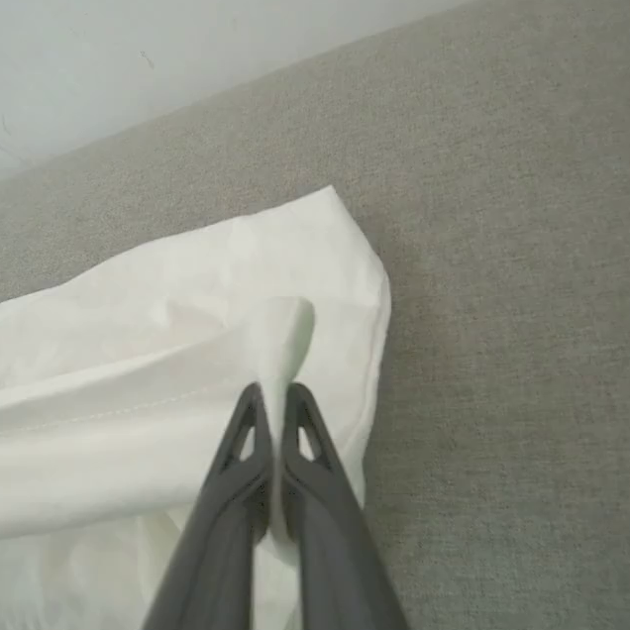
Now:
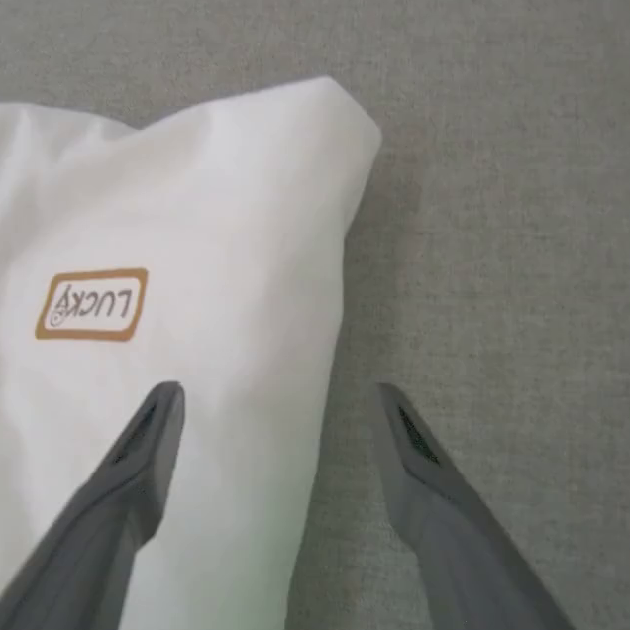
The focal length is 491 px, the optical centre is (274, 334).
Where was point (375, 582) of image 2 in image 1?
[431, 545]
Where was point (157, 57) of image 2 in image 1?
[224, 201]
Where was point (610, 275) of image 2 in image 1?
[579, 276]
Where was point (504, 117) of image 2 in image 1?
[476, 187]
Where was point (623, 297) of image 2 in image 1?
[594, 289]
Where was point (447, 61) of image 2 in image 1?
[428, 161]
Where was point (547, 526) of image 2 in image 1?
[569, 475]
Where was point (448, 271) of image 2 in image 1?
[450, 297]
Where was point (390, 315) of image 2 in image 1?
[411, 336]
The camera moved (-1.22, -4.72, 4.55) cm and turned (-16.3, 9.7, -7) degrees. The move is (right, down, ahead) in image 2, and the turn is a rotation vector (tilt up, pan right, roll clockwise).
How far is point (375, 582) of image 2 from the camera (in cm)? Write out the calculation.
In image 1: (431, 545)
Lens distortion: small
Corrected for the turn = (431, 545) rotated by (16.3, -9.7, 7) degrees = (319, 400)
Shift in y = 400 - 582 = -182 px
Pixels from centre = 400 - 334 = 66 px
Depth = (focal length * move down - pixels from centre * move ahead) / shift = (491 * (-4.72) - 66 * 4.55) / (-182) = (-2317.52 - 300.3) / (-182) = -2617.82 / (-182) = 14.4 cm
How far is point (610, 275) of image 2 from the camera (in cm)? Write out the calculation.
In image 1: (579, 276)
Lens distortion: small
Corrected for the turn = (579, 276) rotated by (16.3, -9.7, 7) degrees = (501, 171)
Shift in x = 501 - 610 = -109 px
Pixels from centre = 501 - 274 = 227 px
Depth = (focal length * move right - pixels from centre * move ahead) / shift = (491 * (-1.22) - 227 * 4.55) / (-109) = (-599.02 - 1032.85) / (-109) = -1631.87 / (-109) = 15.0 cm
